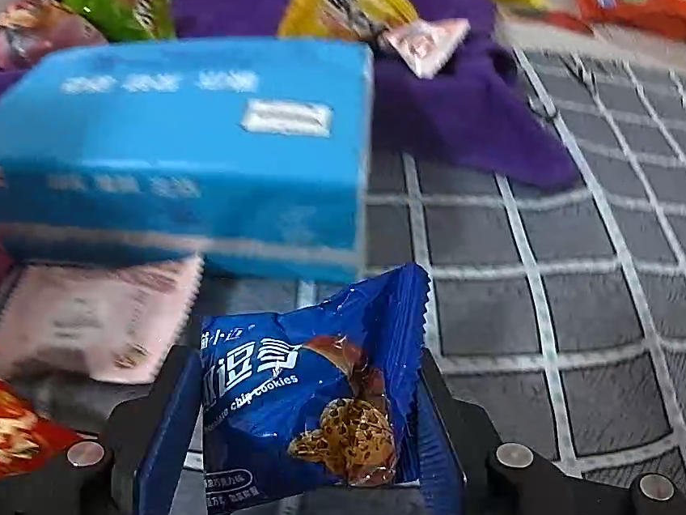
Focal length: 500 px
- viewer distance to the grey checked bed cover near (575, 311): 162 mm
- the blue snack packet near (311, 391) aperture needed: 48 mm
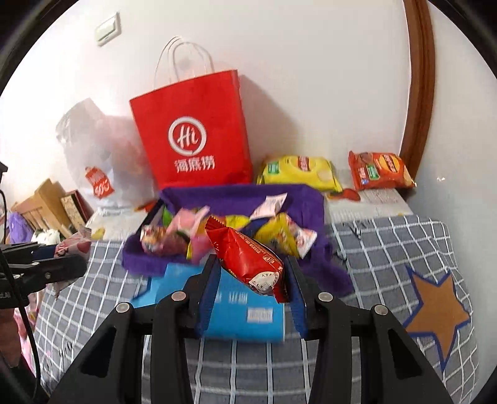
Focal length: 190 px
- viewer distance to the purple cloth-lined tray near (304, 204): 359 mm
